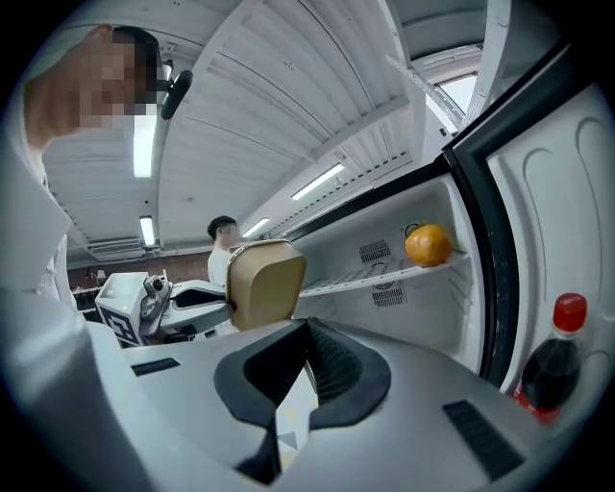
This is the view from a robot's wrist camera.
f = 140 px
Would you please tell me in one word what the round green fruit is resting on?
Orange
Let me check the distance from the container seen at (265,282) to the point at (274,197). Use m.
About 3.004 metres.
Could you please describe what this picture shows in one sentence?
A wide fisheye view from above a gripper shows an open fridge with a round orange fruit and a bottle of dark drink, a tan container held by another gripper, and two people in a white-roofed room.
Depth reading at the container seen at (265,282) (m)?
About 0.165 metres.
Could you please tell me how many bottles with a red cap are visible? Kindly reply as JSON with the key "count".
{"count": 1}
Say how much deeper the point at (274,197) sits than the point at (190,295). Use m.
About 2.725 metres.
